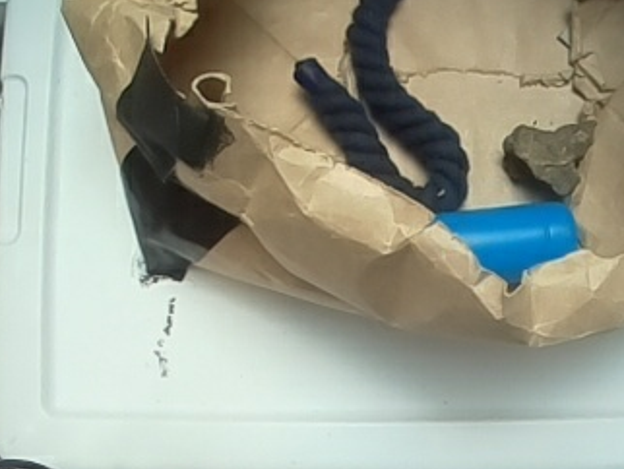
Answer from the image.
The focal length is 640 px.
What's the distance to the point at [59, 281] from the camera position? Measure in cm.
About 29.5 cm from the camera.
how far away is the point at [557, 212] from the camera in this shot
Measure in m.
Depth: 0.269 m.
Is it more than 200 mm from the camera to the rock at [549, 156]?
yes
